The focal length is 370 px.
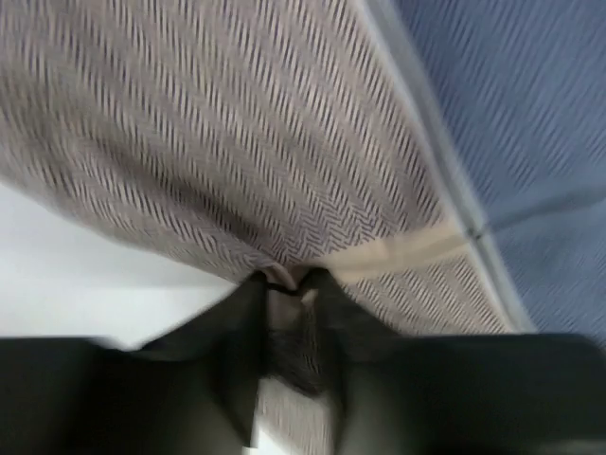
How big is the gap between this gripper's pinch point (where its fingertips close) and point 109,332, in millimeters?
83

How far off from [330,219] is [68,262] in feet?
0.329

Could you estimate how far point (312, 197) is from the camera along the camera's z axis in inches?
4.79

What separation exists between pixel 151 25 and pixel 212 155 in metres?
0.037

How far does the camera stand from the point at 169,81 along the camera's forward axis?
10.1 cm

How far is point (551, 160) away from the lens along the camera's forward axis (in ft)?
0.372

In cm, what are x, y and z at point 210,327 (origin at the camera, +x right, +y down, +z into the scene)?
(-2.2, 2.2, 8.6)

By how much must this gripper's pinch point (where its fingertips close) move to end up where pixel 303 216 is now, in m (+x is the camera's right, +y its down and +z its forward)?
(0.005, -0.022, -0.028)

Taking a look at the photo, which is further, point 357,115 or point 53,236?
point 53,236

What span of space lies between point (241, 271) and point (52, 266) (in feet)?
0.248

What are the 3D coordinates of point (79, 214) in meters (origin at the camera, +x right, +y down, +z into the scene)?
(-0.073, -0.006, 0.119)

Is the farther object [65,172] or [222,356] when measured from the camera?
[65,172]

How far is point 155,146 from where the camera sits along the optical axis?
110 mm

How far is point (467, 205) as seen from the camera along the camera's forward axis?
0.392 feet

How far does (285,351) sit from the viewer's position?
0.460 ft

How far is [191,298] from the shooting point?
13.9 cm

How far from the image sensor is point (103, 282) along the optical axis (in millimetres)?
142

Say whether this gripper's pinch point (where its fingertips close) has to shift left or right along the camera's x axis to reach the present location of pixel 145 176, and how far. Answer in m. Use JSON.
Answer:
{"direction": "left", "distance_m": 0.044}

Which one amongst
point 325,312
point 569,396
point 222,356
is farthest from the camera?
point 325,312

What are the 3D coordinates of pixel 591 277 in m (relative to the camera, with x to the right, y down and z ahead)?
(0.101, 0.016, 0.129)

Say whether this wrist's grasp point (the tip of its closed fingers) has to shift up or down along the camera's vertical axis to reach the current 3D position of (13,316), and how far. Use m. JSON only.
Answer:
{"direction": "down", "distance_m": 0.019}

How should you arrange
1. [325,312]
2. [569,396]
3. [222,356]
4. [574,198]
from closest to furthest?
[569,396]
[222,356]
[325,312]
[574,198]

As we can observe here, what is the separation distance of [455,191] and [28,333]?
181 mm

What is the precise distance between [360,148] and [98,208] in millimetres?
84

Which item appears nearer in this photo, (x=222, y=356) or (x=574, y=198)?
(x=222, y=356)

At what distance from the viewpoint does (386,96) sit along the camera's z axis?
0.105m
